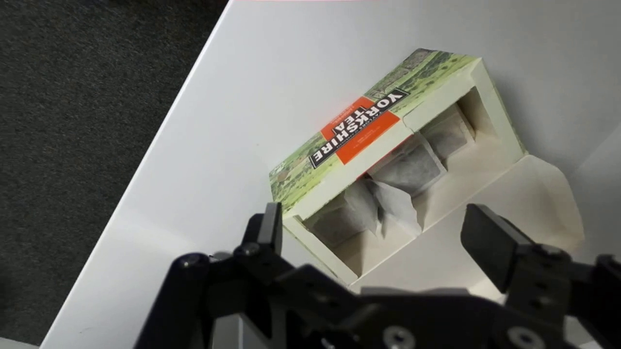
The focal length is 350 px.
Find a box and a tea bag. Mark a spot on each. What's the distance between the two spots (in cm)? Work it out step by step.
Box: pixel (438, 85), depth ≈ 32.6 cm
Tea bag: pixel (410, 168), depth ≈ 42.0 cm
Gap across the image ≈ 7.5 cm
Depth gap = 42.0 - 32.6 = 9.4 cm
Distance = √(gap across the image² + depth gap²) = √(7.5² + 9.4²) = 12.0 cm
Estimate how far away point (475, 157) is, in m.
0.419
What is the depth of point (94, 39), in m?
1.074
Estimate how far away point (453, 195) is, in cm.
40.2
